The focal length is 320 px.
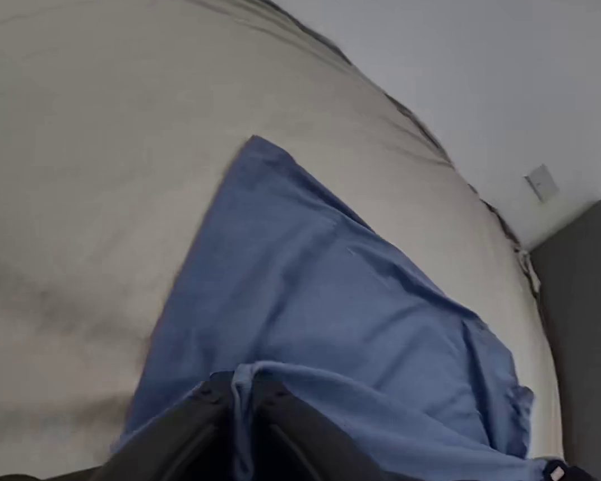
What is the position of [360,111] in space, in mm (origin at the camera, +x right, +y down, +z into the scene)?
(145, -295, 698)

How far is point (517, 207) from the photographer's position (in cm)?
116.9

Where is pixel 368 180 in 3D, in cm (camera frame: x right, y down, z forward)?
(11.0, -9.6, 50.5)

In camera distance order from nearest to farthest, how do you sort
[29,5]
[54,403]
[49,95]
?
[54,403] → [49,95] → [29,5]

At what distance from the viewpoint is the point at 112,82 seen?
273 mm

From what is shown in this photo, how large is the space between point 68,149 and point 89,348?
163 mm

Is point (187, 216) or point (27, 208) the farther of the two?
point (187, 216)

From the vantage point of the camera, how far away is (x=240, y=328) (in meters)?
0.214

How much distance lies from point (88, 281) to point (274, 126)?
0.322 metres

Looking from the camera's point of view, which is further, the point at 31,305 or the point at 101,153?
the point at 101,153

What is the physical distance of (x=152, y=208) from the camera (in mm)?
229

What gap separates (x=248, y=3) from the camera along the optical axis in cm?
73.2

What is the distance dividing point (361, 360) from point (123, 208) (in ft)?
0.773

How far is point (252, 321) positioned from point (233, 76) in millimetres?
372

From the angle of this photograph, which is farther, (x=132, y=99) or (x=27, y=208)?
(x=132, y=99)

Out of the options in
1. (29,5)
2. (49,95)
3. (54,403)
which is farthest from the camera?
(29,5)

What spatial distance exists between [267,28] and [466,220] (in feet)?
2.350

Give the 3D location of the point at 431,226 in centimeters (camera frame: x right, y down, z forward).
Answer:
(25.3, -2.6, 58.6)

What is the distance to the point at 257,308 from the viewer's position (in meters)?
0.232

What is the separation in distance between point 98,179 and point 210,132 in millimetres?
147

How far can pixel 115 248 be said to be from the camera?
194 millimetres

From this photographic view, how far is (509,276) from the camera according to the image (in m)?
0.879

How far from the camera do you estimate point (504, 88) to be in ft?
2.932
